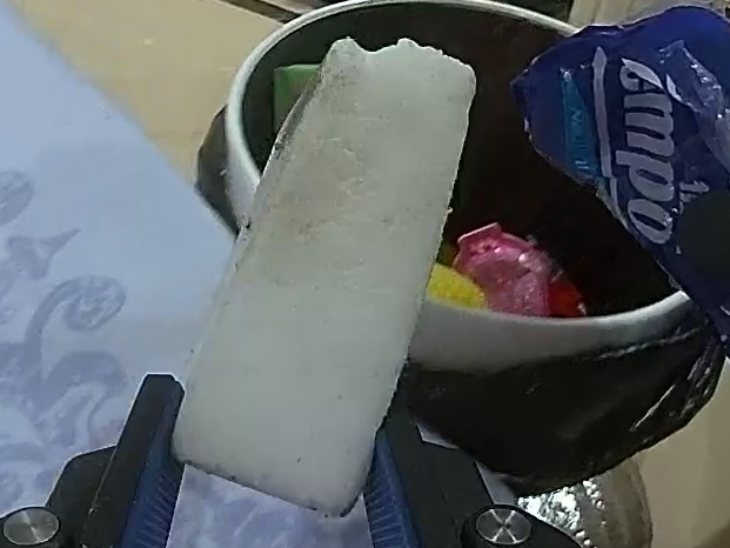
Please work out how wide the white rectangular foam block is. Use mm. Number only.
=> 29
